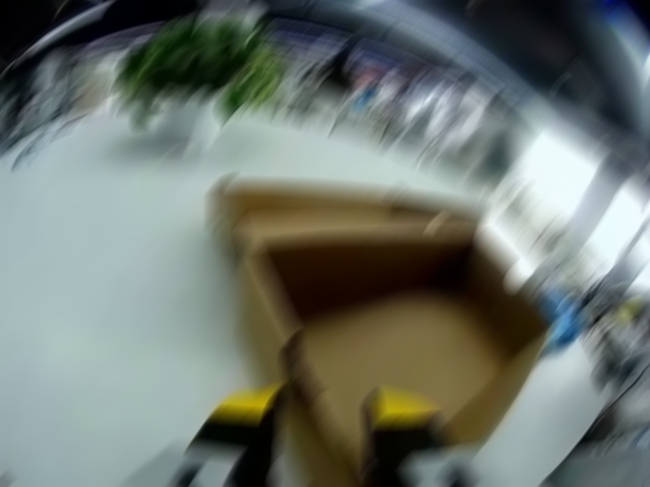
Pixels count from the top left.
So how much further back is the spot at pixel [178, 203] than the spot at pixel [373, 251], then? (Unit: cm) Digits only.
8.4
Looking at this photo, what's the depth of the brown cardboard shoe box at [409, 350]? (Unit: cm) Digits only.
21.8
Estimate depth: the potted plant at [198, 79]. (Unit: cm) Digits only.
33.8
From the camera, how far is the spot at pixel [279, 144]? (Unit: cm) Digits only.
60.3
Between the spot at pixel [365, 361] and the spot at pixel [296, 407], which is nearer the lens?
spot at pixel [296, 407]
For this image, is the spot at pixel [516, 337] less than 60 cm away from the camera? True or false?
True
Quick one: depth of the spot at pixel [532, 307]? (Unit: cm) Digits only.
21.9
